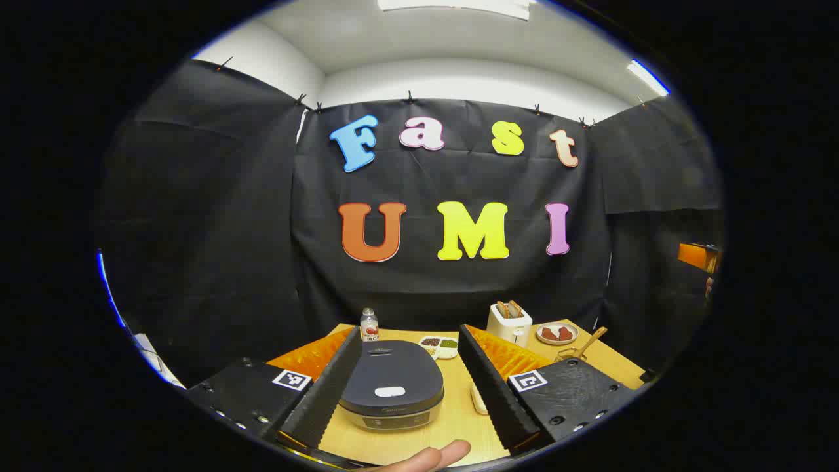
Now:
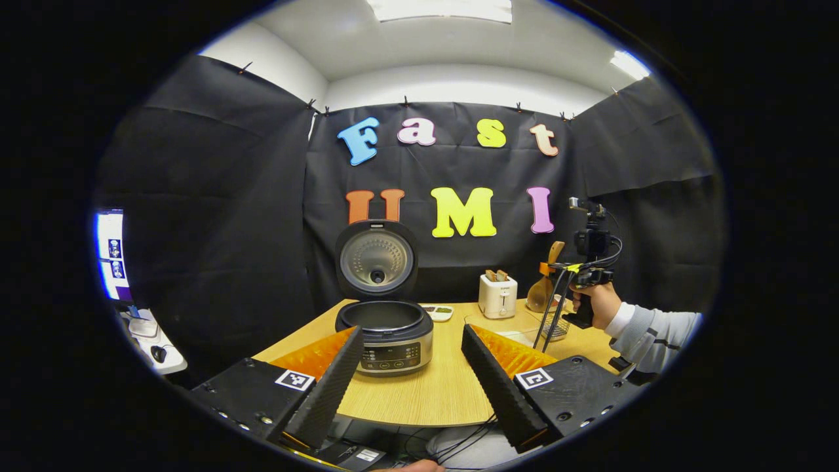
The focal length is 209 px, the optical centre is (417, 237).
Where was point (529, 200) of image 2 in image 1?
[547, 218]
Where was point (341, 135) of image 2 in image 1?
[333, 136]
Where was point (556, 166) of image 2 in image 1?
[576, 179]
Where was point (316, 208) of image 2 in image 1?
[306, 223]
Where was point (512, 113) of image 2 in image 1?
[530, 116]
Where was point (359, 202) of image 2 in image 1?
[354, 217]
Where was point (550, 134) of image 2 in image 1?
[571, 141]
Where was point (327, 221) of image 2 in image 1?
[318, 238]
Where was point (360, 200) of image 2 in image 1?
[355, 214]
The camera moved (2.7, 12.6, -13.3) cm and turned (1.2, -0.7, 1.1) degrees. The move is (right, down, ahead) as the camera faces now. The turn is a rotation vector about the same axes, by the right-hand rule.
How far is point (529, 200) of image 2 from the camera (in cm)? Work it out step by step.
In image 1: (547, 218)
Lens distortion: too large to triangulate
Depth by eye ≈ 98.3 cm
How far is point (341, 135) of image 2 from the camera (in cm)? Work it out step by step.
In image 1: (333, 136)
Lens distortion: too large to triangulate
Depth by eye ≈ 105.1 cm
